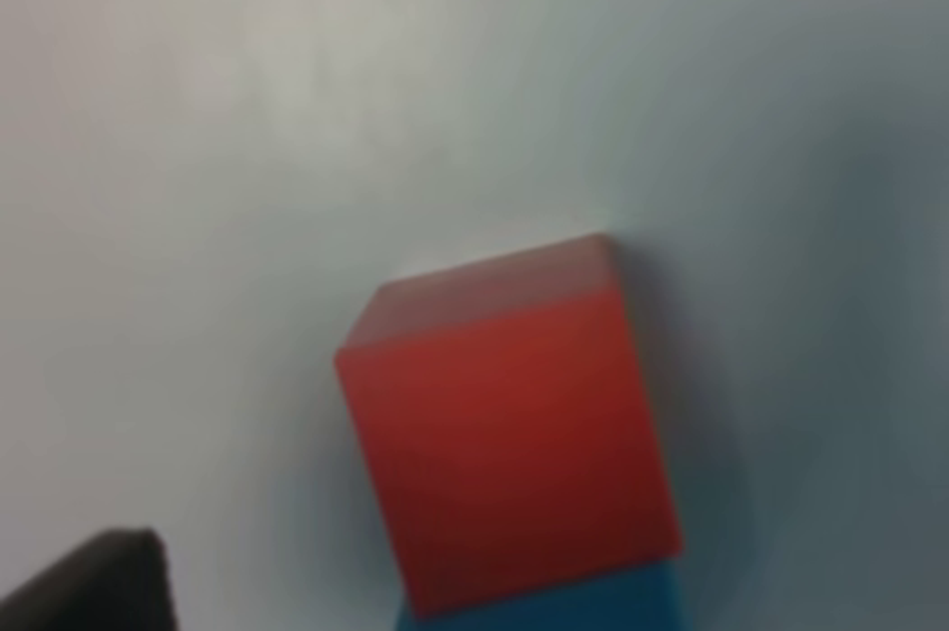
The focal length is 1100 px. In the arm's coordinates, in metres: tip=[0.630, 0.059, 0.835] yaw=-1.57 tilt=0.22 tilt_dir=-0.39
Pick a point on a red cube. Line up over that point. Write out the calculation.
Red cube: at (491, 375)
Spot straight below the gripper: (563, 433)
Error right in the image ~ -0.010 m
Error up in the image ~ 0.009 m
Image right, in the arm's axes = (cos(yaw), sin(yaw)) = (cos(-1.57), sin(-1.57)) = (0.001, -1.000)
Image up, in the arm's axes = (-sin(yaw), cos(yaw)) = (1.000, 0.001)
Move = error right * image right + error up * image up = -0.010 * (0.001, -1.000) + 0.009 * (1.000, 0.001) = (0.009, 0.010) m
Target = tip + move = (0.630, 0.059) + (0.009, 0.010) = (0.639, 0.069) m
Distance to move = sqrt(0.009**2 + 0.010**2) = 0.013 m
Already lined up (within 0.02 m)? 0.013 < 0.02, so yes
